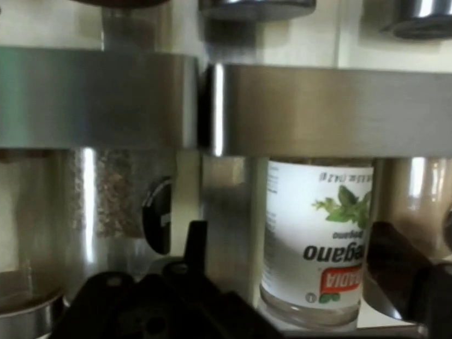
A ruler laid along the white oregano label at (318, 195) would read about 57 millimetres.
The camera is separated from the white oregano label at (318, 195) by 155 millimetres.
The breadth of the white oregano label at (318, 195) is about 41 millimetres.
